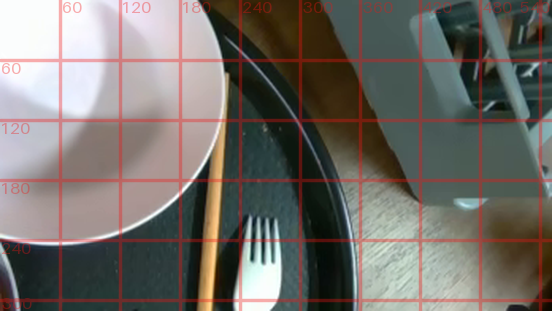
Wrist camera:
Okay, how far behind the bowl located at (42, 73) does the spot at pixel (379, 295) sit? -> Roughly 10 cm
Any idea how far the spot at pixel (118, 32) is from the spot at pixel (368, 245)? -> Roughly 19 cm
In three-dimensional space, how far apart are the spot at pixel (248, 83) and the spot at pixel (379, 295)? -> Roughly 16 cm
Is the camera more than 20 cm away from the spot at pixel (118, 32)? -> Yes
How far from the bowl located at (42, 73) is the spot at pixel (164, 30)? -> Roughly 6 cm
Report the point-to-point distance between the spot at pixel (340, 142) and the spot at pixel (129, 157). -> Roughly 13 cm
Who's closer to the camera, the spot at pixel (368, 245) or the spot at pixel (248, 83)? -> The spot at pixel (248, 83)
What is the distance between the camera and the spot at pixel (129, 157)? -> Roughly 25 cm
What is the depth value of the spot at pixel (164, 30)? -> Roughly 23 cm
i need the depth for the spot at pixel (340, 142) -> Roughly 31 cm
